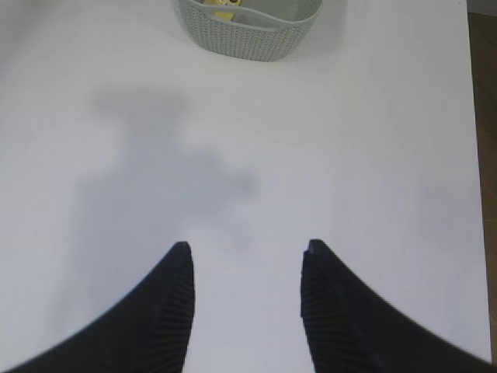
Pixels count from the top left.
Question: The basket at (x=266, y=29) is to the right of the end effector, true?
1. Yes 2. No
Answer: 1.

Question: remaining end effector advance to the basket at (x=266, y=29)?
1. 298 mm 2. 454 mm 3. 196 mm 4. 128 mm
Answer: 1.

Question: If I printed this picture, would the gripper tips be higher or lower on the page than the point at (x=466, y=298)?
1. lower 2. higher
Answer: 2.

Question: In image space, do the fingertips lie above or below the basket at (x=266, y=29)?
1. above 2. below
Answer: 2.

